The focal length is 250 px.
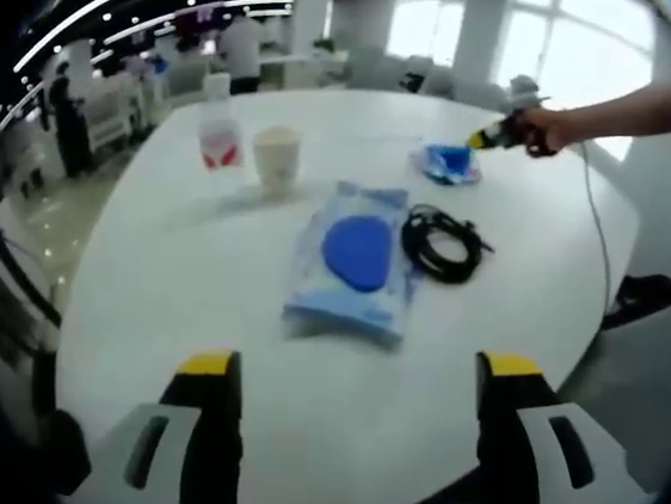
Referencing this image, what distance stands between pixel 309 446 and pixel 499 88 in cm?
316.0

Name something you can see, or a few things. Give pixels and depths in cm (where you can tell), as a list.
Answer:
- blue wipes pack (355,257): 26.2 cm
- black coiled cable (443,246)
- red label (216,133): 24.8 cm
- thin cord (598,226)
- paper cup (276,158): 30.4 cm

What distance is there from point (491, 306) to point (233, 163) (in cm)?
34.6

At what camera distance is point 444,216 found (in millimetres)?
317

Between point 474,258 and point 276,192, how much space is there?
0.276 m

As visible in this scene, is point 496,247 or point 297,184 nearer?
point 496,247

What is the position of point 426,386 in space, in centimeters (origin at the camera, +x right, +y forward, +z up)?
(7.4, 18.1, -11.2)

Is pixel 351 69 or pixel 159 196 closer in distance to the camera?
pixel 159 196

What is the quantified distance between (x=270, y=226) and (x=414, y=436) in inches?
10.62

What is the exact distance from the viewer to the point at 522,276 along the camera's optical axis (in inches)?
10.68

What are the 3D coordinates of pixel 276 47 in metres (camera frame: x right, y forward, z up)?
(-0.951, 2.796, 3.020)

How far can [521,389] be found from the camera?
2.67 inches

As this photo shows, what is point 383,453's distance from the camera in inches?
5.60

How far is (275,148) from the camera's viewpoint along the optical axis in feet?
0.963

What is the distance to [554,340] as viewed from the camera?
0.202 meters

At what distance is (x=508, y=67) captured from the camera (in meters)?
1.684

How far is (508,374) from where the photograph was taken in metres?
0.079

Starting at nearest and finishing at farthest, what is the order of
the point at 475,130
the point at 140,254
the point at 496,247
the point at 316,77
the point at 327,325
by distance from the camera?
the point at 327,325 → the point at 140,254 → the point at 496,247 → the point at 475,130 → the point at 316,77
